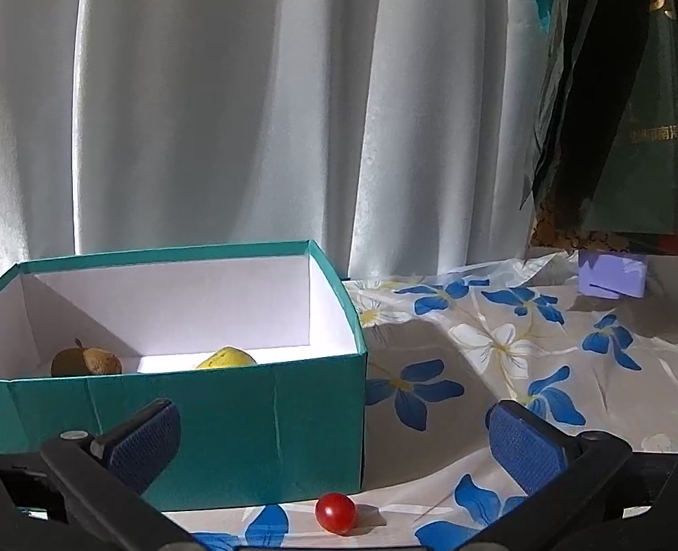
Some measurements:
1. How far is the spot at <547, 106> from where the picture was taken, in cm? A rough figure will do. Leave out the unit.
41
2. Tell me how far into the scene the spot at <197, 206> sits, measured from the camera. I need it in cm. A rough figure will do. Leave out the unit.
59
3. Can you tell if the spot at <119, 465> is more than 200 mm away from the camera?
no
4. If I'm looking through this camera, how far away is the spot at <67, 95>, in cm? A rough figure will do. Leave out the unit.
50
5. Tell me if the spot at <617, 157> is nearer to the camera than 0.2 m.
no
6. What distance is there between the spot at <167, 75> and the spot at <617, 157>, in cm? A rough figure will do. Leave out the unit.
46
